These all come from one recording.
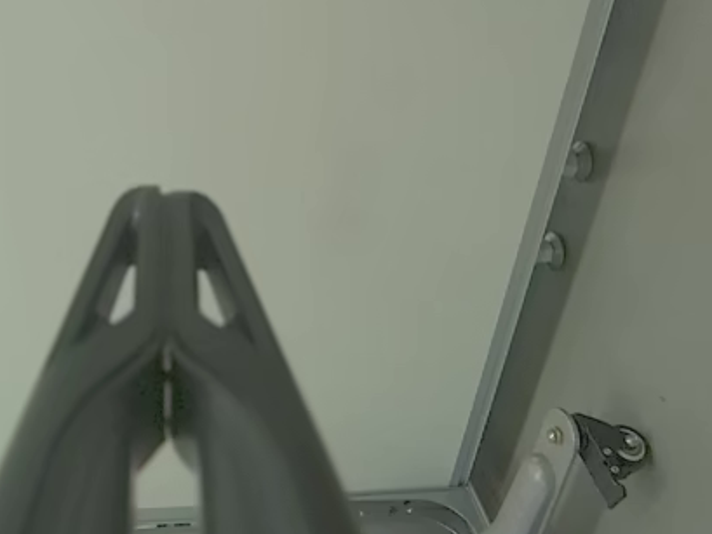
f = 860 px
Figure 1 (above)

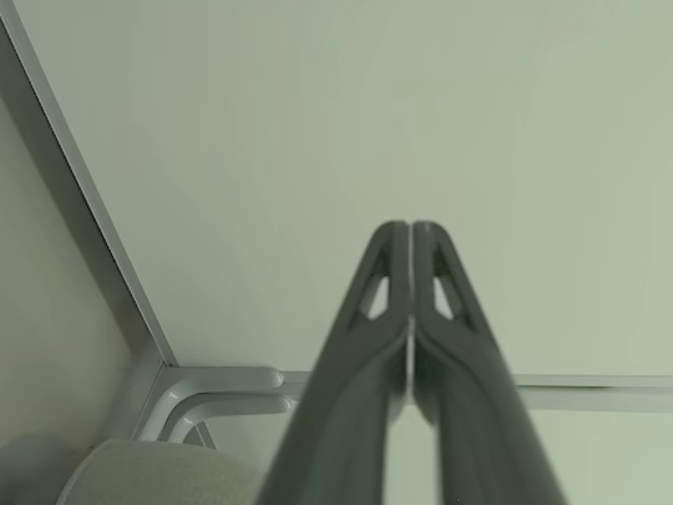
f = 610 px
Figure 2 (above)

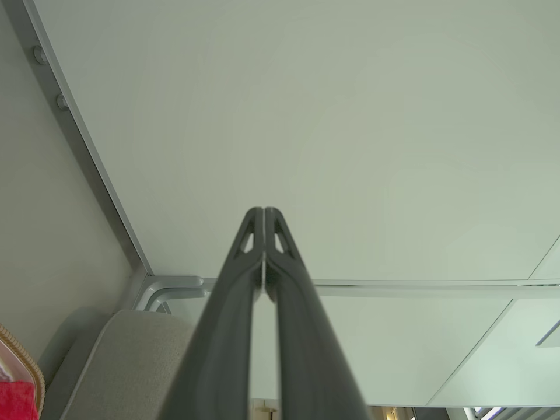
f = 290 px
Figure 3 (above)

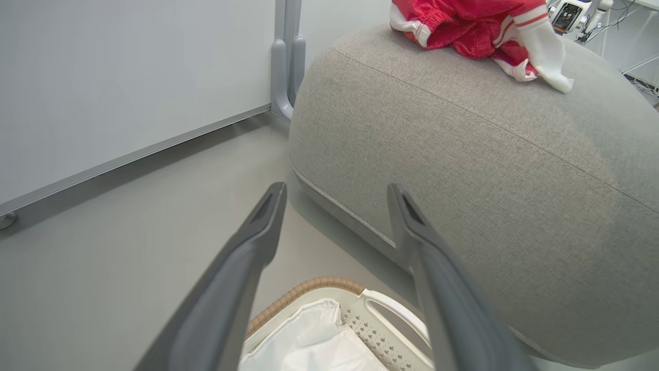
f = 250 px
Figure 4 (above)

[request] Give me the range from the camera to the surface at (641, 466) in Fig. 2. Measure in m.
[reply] It's about 0.901 metres away.
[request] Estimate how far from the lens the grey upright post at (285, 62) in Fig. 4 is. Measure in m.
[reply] Somewhere near 0.635 metres.
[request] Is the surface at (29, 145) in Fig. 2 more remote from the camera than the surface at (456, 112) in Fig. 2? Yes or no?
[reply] Yes
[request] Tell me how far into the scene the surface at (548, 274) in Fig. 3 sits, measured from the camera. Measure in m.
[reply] Roughly 0.797 metres from the viewpoint.
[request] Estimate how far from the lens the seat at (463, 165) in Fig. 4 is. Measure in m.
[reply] Estimated at 0.268 metres.
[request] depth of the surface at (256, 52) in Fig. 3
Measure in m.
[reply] 0.485 metres.
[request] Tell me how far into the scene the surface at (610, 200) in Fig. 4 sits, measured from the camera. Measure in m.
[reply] Approximately 0.221 metres.
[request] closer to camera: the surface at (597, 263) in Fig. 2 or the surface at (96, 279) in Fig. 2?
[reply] Pretty sure it's the surface at (597, 263) in Fig. 2.
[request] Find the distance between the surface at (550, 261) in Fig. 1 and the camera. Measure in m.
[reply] It's 0.936 metres away.
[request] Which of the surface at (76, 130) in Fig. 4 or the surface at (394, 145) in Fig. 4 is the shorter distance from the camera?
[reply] The surface at (394, 145) in Fig. 4, by the look of it.
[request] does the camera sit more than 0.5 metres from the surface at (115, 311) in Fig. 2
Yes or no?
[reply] Yes
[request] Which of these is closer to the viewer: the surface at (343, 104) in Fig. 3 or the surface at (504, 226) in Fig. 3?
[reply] The surface at (343, 104) in Fig. 3 is closer.
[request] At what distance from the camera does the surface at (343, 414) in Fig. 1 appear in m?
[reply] 0.928 metres, roughly.
